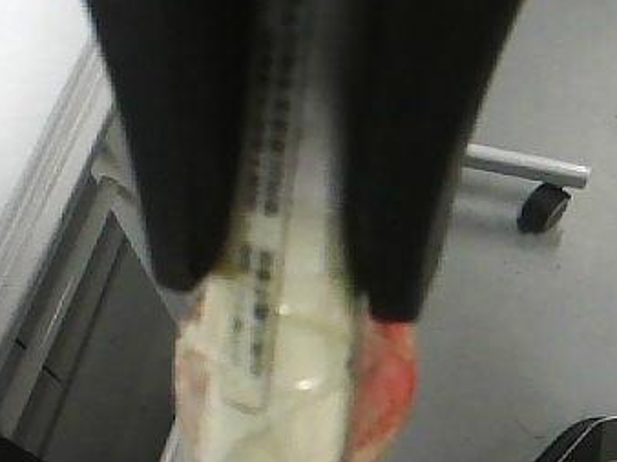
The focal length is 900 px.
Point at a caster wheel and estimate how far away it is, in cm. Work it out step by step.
Position in the image: (544, 205)
Opposite edges: (529, 233), (555, 187)
Size in pixels = √((555 − 529)² + (233 − 187)²) = 53 px
Physical size ≈ 6.7 cm
Distance = focal length × physical size / size in pixels = 900 × 6.7 / 53 = 113.8 cm
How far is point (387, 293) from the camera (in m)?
0.082
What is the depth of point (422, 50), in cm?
6.8
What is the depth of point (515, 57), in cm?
128.1
